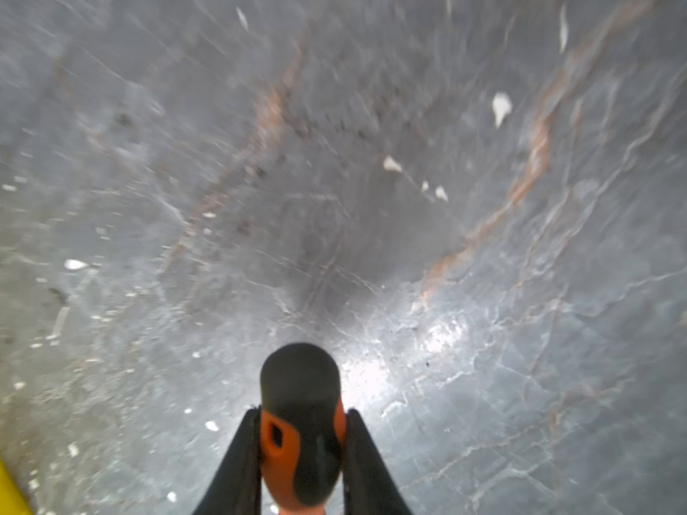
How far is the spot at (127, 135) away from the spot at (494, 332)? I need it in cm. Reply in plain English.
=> Estimated: 18.8cm.
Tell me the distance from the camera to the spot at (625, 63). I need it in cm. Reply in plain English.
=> 12.7cm or so.
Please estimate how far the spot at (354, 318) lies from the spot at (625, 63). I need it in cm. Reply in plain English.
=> Looks like 14.3cm.
